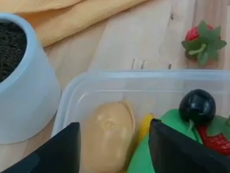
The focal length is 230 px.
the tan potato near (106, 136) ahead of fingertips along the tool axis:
4.6 cm
